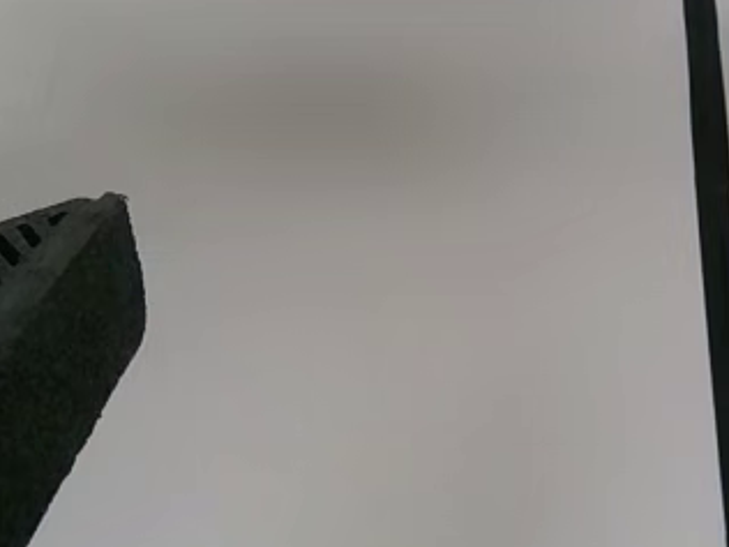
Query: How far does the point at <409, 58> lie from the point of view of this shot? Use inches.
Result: 19.6 inches
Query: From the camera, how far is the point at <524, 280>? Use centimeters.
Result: 45.0 centimeters
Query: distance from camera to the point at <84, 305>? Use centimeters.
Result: 10.5 centimeters
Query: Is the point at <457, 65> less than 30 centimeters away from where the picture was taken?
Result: No
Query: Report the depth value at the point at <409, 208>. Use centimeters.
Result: 47.0 centimeters
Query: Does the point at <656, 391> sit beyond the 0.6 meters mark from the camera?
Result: No
